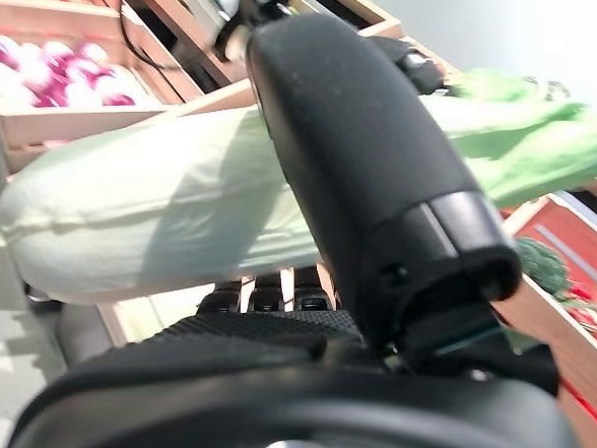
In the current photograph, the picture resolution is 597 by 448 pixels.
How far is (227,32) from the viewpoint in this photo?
225 millimetres

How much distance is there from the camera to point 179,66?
2.288ft

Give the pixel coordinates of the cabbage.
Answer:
(152, 203)

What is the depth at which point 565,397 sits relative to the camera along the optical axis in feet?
1.107

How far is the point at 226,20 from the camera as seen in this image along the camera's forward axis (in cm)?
22.4

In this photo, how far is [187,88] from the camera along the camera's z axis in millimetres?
680
